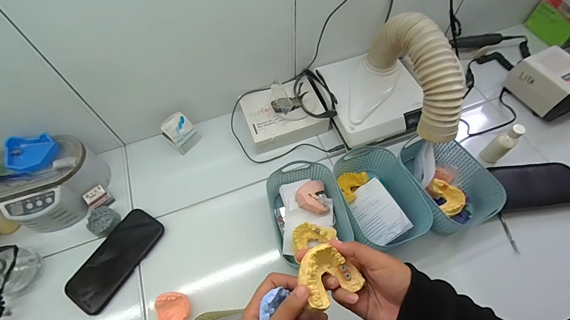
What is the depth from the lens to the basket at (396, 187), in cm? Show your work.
Edge pixels: (363, 145), (401, 243)
True span across the line of sight ≈ 18.3 cm
Span in the image = √((401 - 363)² + (243 - 145)²) = 105 px
Focal length ≈ 290 px
Depth = focal length × true span / span in the image = 290 × 18.3 / 105 = 50.5 cm
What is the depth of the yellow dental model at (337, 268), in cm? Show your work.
Edge pixels: (308, 307), (362, 275)
True span across the line of sight ≈ 6.5 cm
Span in the image = √((362 - 308)² + (307 - 275)²) = 63 px
Depth = focal length × true span / span in the image = 290 × 6.5 / 63 = 29.9 cm
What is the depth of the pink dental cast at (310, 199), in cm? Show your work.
Edge pixels: (298, 206), (328, 206)
True span across the line of sight ≈ 5.2 cm
Span in the image = 328 - 298 = 30 px
Depth = focal length × true span / span in the image = 290 × 5.2 / 30 = 50.3 cm
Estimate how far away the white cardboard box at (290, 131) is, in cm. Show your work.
Edge pixels: (248, 126), (320, 102)
True span across the line of sight ≈ 16.2 cm
Span in the image = √((320 - 248)² + (126 - 102)²) = 76 px
Depth = focal length × true span / span in the image = 290 × 16.2 / 76 = 61.8 cm
